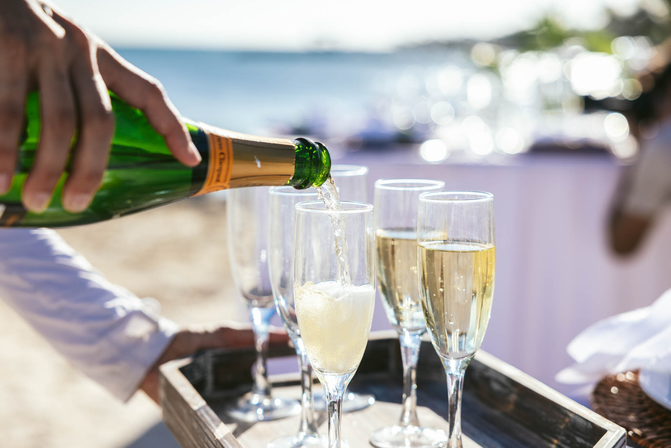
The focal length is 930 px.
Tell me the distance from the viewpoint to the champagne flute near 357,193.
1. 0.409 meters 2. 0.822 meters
2

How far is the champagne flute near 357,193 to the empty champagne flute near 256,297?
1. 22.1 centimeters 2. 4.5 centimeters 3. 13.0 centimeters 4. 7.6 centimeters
3

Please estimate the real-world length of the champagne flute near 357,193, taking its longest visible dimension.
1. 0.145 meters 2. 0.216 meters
2

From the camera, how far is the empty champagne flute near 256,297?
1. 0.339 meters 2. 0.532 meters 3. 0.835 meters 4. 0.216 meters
3

